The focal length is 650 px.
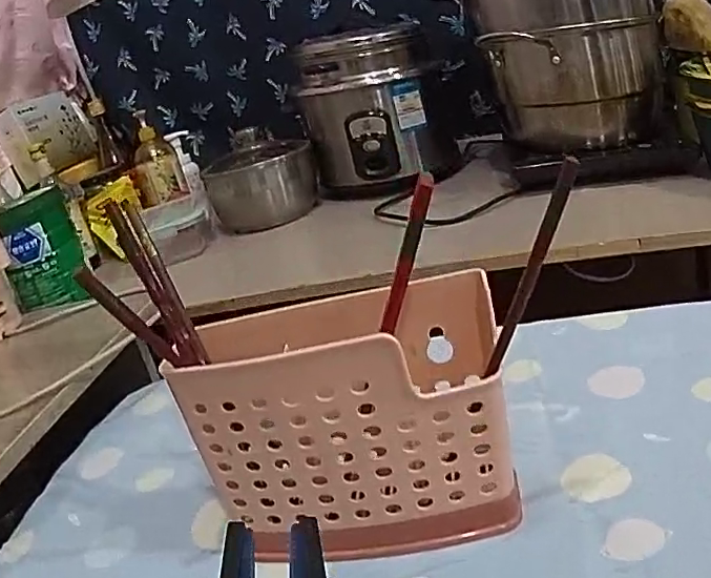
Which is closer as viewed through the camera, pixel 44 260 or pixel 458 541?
pixel 458 541

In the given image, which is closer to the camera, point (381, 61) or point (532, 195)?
point (532, 195)

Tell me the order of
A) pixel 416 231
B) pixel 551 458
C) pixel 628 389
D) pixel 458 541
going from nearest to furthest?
pixel 416 231
pixel 458 541
pixel 551 458
pixel 628 389

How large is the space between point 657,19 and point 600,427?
698 millimetres

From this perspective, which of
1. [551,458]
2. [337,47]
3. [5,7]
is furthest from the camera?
[5,7]

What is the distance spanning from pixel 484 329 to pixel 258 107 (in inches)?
41.71

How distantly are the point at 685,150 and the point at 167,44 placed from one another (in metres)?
1.009

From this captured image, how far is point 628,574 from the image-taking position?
31.0 cm

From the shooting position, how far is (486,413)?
34.5cm

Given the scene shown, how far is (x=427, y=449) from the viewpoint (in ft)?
1.152

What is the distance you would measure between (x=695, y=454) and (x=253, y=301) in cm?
53.4

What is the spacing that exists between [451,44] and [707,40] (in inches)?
19.22

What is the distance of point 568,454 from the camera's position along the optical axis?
418mm

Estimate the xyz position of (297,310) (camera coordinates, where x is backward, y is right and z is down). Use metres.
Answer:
(-0.394, -0.035, 0.013)

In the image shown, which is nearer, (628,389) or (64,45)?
(628,389)

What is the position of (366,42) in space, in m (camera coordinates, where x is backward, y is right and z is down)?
(-0.955, 0.024, -0.380)

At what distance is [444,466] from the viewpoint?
1.166 ft

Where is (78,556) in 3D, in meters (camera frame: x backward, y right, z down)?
(-0.433, -0.210, 0.201)

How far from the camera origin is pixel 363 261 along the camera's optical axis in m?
0.786

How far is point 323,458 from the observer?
0.357 meters

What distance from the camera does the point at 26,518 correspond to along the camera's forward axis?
1.635ft

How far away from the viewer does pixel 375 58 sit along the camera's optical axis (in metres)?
0.960

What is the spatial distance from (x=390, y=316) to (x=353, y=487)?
0.107 metres
